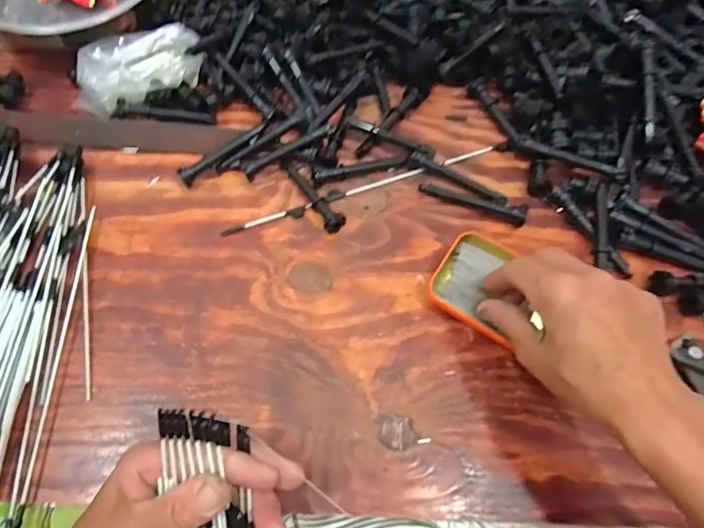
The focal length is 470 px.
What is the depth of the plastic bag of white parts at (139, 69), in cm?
46.3
